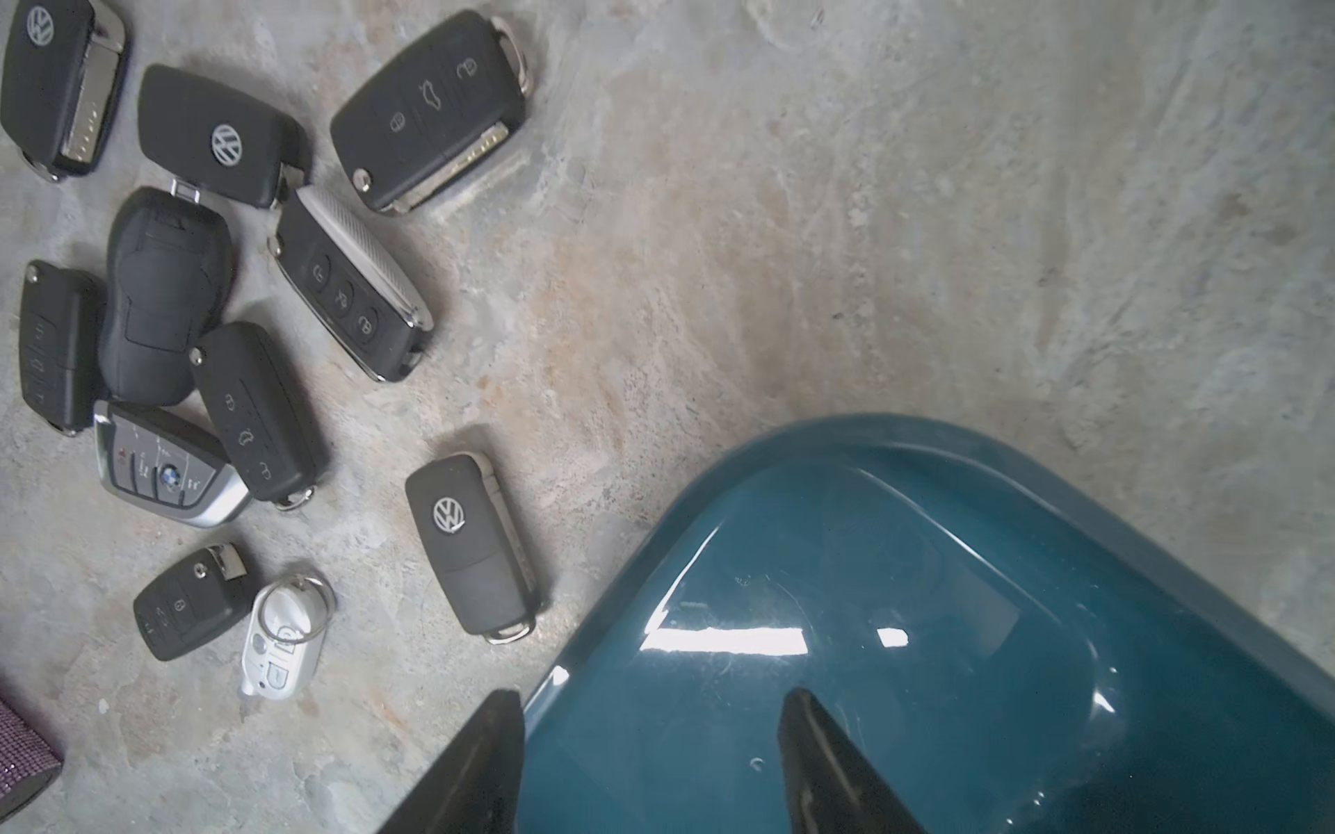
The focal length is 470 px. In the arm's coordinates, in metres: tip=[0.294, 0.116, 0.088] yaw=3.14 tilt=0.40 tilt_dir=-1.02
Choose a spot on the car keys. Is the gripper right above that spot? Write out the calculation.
Car keys: at (166, 295)
Going straight down, the gripper lands at: (695, 568)
Error right in the image ≈ -0.201 m
Error up in the image ≈ 0.092 m
Image right, in the arm's axes = (cos(yaw), sin(yaw)) = (cos(3.14), sin(3.14)) = (-1.000, 0.002)
Image up, in the arm's axes = (-sin(yaw), cos(yaw)) = (-0.002, -1.000)
Move = error right · image right + error up · image up = -0.201 · (-1.000, 0.002) + 0.092 · (-0.002, -1.000) = (0.201, -0.092) m
New position = tip + move = (0.294, 0.116) + (0.201, -0.092) = (0.495, 0.024) m
Distance to move = √(0.201² + (-0.092)²) = 0.221 m
Lined up (within 0.02 m)? 0.221 ≥ 0.02, so no
